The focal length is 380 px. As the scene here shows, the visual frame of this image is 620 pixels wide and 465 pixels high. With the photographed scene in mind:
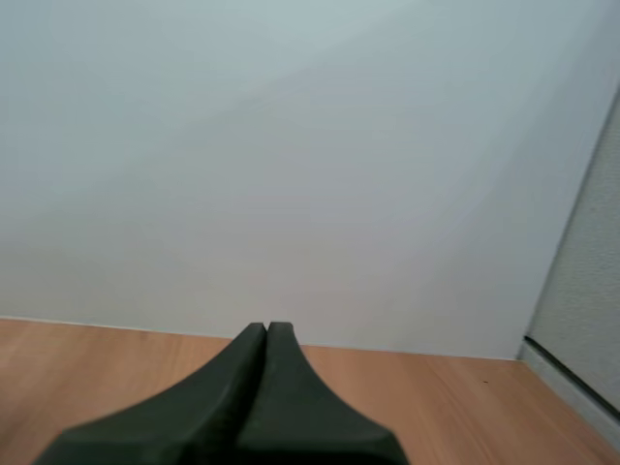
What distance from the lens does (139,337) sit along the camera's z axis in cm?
45.4

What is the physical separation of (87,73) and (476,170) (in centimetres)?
44.6

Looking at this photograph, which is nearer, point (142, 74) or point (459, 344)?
point (142, 74)

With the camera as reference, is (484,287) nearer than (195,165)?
No

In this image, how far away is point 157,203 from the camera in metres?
0.432

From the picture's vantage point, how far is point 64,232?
0.431m

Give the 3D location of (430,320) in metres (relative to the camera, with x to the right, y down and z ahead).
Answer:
(0.165, 0.117, 0.523)

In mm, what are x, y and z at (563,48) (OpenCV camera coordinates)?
(286, -214, 424)

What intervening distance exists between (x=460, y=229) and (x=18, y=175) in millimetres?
520

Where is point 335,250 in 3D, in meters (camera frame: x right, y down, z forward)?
(0.029, 0.018, 0.474)

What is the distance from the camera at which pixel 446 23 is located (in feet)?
1.320

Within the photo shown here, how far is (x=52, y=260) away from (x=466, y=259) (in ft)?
1.693

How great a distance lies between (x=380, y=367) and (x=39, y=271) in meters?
0.435

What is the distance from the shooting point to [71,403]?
0.344 metres

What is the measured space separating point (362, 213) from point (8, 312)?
45.2 cm

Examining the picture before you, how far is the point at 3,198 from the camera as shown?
0.411 metres

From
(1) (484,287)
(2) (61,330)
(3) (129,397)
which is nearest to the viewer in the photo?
(3) (129,397)

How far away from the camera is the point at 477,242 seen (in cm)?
49.2

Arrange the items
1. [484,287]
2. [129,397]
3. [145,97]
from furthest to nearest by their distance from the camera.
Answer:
[484,287]
[145,97]
[129,397]

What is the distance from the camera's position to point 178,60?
0.386 m

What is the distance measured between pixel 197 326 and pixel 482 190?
404 mm

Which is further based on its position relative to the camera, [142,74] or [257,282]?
[257,282]

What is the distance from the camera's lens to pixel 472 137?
445 mm
